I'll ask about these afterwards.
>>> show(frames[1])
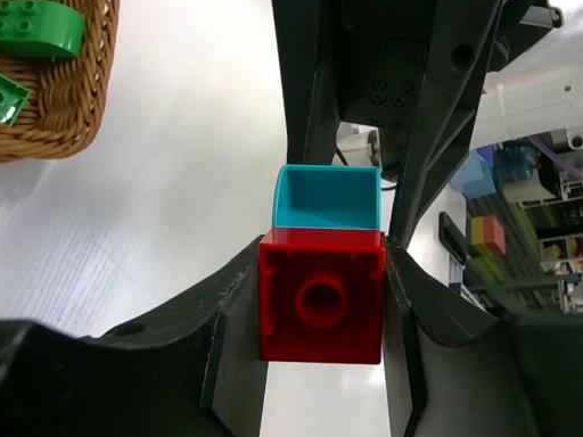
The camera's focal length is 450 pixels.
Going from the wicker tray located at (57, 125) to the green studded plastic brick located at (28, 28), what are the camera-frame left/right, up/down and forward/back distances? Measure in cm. left: 1.4 centimeters; up: 6.1 centimeters; back: 0.8 centimeters
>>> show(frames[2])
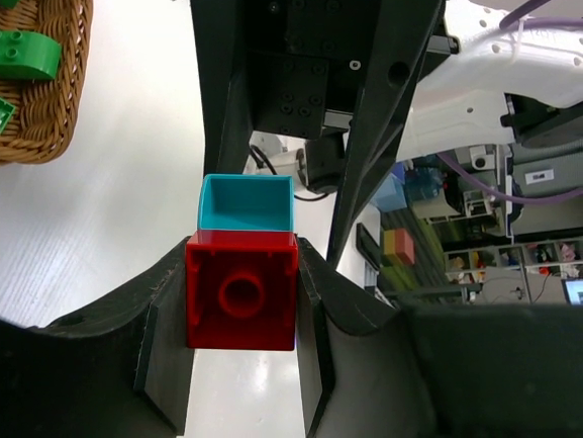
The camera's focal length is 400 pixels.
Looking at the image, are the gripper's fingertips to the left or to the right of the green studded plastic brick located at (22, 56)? right
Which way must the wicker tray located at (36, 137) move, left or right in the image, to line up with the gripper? right
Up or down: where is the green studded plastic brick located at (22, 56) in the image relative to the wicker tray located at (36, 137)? up
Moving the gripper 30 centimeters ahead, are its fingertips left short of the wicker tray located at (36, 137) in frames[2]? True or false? false
